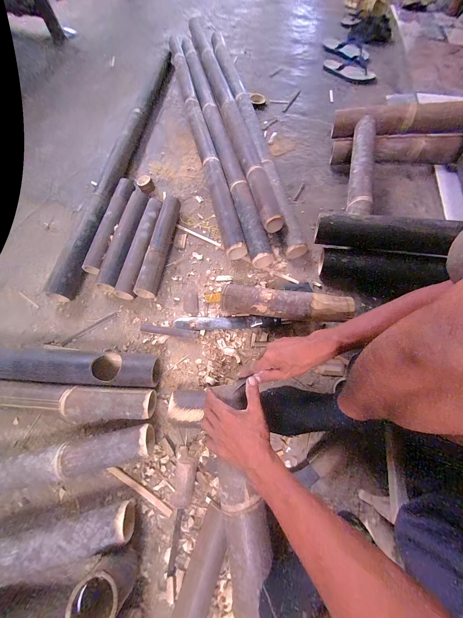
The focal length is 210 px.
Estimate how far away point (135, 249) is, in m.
0.654
